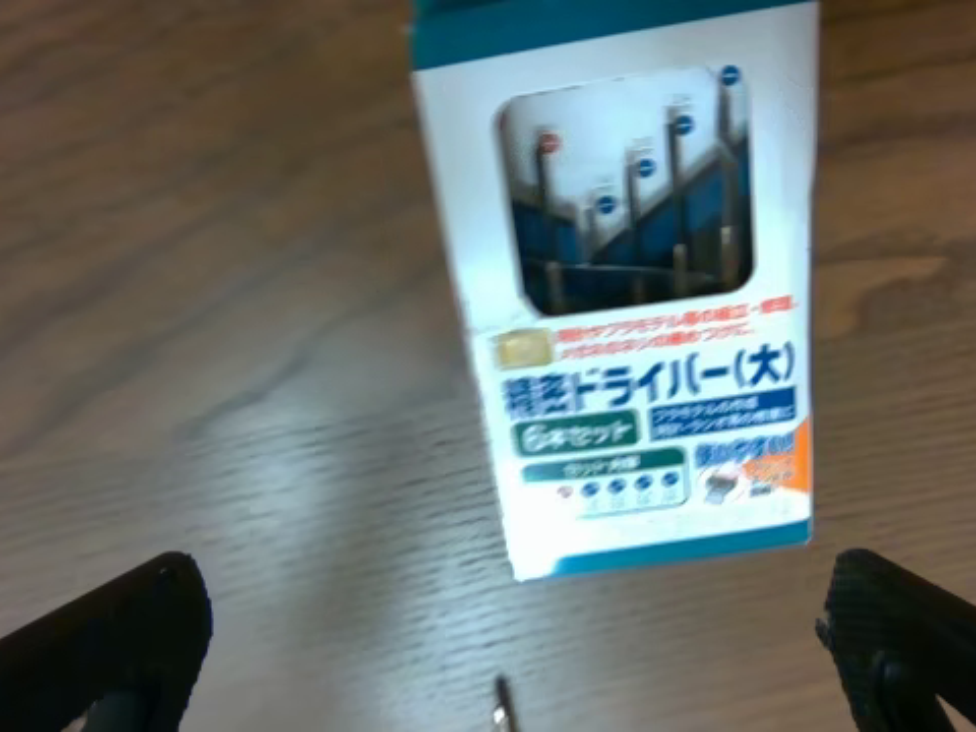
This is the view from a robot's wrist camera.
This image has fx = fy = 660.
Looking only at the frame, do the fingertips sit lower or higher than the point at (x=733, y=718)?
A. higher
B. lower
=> A
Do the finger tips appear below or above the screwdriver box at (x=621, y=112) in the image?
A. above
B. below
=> B
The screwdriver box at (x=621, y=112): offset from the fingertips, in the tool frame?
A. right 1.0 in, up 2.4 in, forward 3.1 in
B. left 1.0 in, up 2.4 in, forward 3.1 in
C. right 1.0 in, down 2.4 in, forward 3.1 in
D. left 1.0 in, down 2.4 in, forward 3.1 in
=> A
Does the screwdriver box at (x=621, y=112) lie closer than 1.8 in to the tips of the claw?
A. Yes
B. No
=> B
